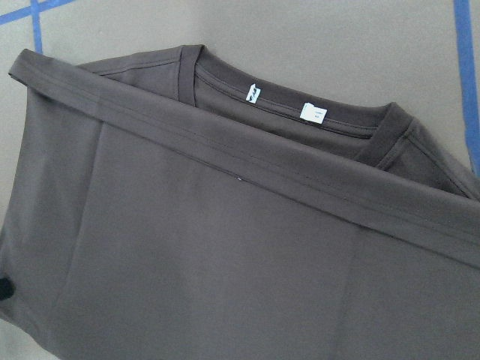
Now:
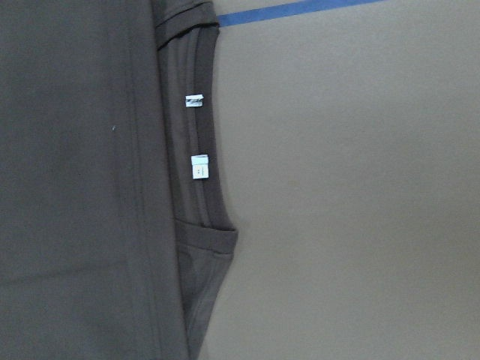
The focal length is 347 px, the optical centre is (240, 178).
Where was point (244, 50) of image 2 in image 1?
out of view
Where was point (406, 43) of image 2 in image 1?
out of view
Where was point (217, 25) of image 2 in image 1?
out of view
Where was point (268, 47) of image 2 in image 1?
out of view
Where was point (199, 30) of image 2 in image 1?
out of view
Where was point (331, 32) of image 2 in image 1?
out of view
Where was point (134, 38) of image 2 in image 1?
out of view
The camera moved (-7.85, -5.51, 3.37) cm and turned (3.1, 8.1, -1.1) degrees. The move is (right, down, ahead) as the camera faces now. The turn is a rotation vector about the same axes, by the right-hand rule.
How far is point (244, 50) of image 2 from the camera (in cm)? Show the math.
In image 1: out of view, so can't triangulate
Depth by eye ~ 27.7 cm
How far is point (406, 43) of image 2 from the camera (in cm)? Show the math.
In image 1: out of view, so can't triangulate
Depth by eye ~ 25.7 cm
